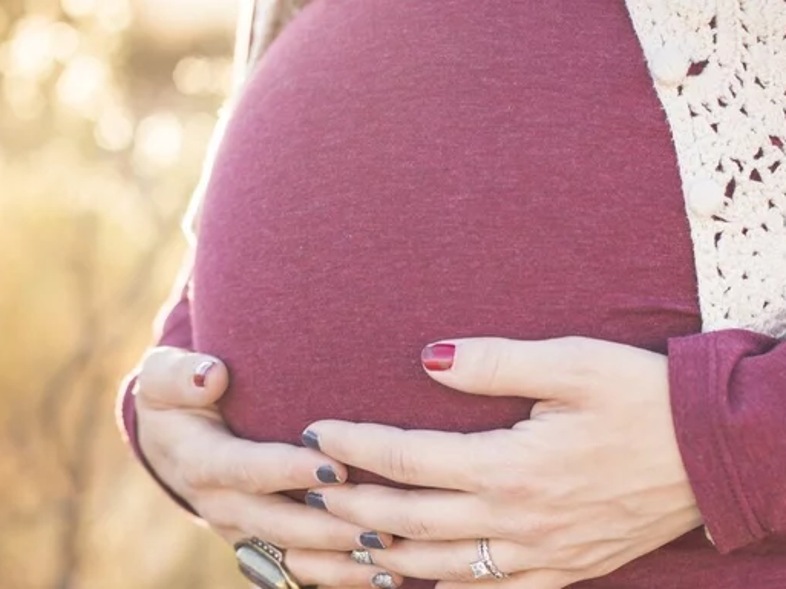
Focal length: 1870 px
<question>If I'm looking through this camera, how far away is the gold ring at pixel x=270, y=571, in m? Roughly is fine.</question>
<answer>0.90 m</answer>
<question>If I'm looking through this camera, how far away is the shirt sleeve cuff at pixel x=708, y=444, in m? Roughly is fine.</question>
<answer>0.78 m</answer>
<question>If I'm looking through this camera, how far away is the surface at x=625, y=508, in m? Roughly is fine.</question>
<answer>0.81 m</answer>
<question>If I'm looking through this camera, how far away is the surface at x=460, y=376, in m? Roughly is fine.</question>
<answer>0.82 m</answer>
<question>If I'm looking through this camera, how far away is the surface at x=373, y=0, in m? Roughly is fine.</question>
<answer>0.92 m</answer>
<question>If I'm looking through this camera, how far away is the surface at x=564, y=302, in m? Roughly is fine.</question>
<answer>0.84 m</answer>
